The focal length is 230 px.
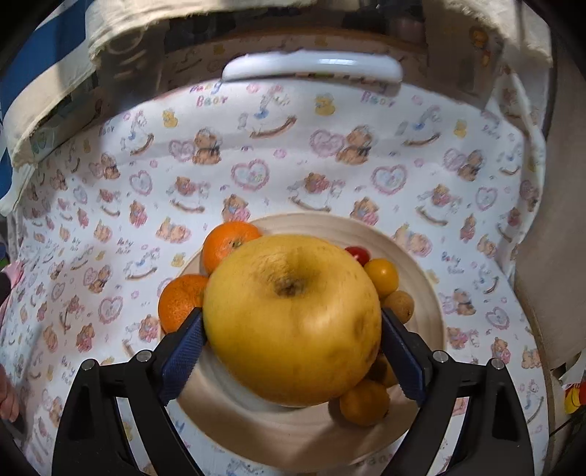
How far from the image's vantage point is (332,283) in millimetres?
83

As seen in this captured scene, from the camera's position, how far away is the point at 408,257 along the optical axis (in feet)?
0.535

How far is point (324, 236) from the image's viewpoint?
0.655 ft

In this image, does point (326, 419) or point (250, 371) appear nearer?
point (250, 371)

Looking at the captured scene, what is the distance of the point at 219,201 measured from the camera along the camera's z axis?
0.221 m

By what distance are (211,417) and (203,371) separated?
34mm

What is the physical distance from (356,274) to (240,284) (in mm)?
47

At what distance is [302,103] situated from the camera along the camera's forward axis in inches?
5.83

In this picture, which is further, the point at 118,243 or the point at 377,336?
the point at 118,243

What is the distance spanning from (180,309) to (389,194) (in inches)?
8.01

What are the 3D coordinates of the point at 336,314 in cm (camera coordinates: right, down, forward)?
(1.5, 2.4, 7.7)

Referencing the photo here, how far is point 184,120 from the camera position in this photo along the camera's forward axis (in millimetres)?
157

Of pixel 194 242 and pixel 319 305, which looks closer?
pixel 319 305

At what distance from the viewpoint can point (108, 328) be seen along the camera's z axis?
0.145m

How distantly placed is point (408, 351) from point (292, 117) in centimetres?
17.3

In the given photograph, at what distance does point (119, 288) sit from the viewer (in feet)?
0.581

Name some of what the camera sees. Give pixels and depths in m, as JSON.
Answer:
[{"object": "yellow apple", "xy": [293, 319], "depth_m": 0.075}, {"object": "plate", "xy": [421, 292], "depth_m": 0.148}]

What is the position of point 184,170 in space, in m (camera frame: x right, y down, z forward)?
(-0.110, -0.077, 0.198)
